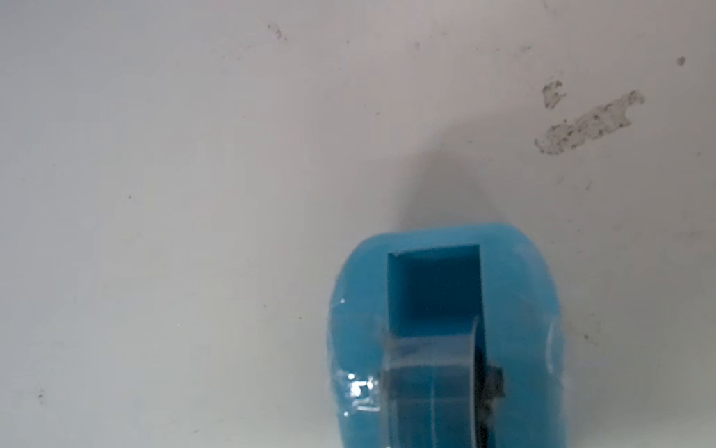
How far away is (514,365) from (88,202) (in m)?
0.173

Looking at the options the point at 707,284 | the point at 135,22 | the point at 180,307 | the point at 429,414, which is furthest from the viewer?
the point at 135,22

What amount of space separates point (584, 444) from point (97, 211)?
0.616 feet

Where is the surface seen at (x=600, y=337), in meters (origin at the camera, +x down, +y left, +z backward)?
(0.030, -0.070, -0.123)

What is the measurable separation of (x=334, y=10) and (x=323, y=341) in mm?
108

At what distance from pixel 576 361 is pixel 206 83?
0.159 metres

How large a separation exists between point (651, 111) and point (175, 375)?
173mm

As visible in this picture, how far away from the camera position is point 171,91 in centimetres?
19.6

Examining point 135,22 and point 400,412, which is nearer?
point 400,412

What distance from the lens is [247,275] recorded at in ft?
0.549

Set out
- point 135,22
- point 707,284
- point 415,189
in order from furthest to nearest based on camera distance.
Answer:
point 135,22, point 415,189, point 707,284

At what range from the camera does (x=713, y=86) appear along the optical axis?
0.419 feet

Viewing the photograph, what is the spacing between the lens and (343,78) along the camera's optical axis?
17.2 cm

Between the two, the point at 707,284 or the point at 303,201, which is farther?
the point at 303,201

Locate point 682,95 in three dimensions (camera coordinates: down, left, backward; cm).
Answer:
(-3.5, -9.6, -13.0)

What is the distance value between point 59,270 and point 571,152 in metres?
0.189

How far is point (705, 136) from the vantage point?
0.411ft

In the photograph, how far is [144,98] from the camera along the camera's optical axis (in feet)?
0.656

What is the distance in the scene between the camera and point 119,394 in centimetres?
17.4

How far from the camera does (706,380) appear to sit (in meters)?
0.111

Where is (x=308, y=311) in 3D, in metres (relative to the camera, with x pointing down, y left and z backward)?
(0.028, 0.015, -0.157)

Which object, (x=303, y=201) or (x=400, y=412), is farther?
(x=303, y=201)

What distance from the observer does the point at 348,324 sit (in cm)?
10.6
